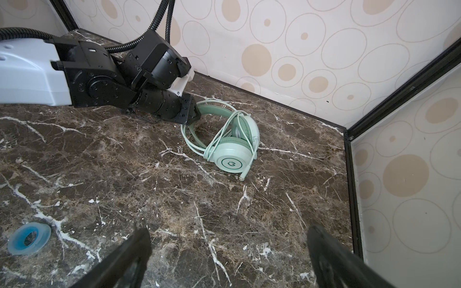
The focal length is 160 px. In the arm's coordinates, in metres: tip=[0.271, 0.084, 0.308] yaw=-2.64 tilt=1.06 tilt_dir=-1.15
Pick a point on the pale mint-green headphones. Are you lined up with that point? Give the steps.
Pale mint-green headphones: at (231, 151)
Where the gripper would land if it went straight down: (208, 251)
Gap right in the image ≈ 0.034 m
Gap up in the image ≈ 0.164 m
Image right, in the arm's axes = (cos(yaw), sin(yaw)) = (cos(-2.64), sin(-2.64)) = (-0.877, -0.481)
Image up, in the arm's axes = (-sin(yaw), cos(yaw)) = (0.481, -0.877)
Move = gap right * image right + gap up * image up = 0.034 * (-0.877, -0.481) + 0.164 * (0.481, -0.877) = (0.049, -0.160) m
Target = tip + move = (0.271, 0.084) + (0.049, -0.160) = (0.320, -0.076) m
Length of the move = sqrt(0.049^2 + (-0.160)^2) = 0.167 m
Lined up (within 0.02 m)? 0.167 >= 0.02, so no
